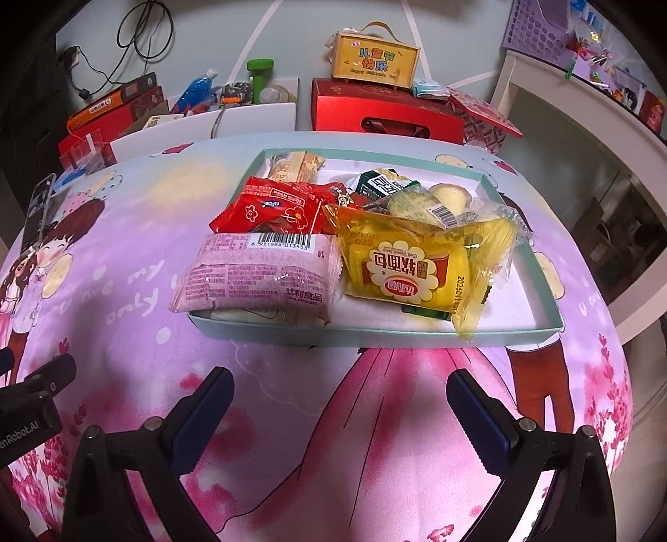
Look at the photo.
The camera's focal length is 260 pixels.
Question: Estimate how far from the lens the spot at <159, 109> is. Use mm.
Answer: 447 millimeters

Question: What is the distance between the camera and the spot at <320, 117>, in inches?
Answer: 15.9 inches

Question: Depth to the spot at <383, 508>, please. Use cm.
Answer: 11.3 centimeters

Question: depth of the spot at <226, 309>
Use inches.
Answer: 6.2 inches

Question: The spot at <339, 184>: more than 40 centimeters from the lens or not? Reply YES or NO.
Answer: NO

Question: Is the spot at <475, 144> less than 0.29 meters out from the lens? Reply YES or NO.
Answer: NO

